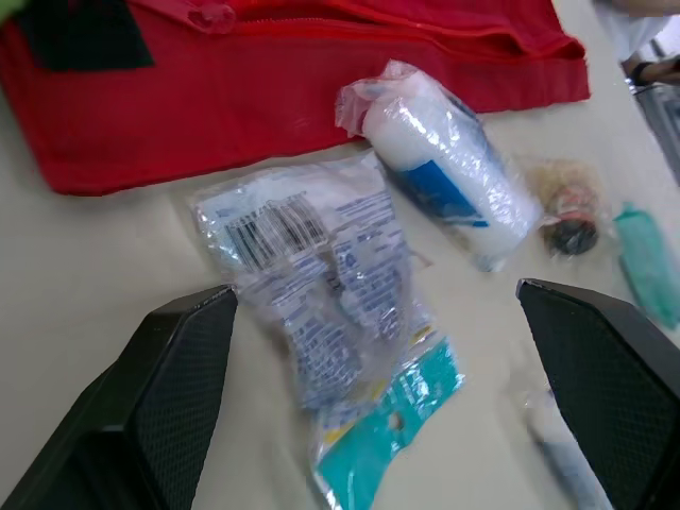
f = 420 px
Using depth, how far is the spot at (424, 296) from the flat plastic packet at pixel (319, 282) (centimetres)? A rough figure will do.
around 6 cm
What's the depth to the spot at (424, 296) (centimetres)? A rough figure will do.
around 15 cm
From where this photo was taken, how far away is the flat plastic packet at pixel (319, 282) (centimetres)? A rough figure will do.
around 11 cm
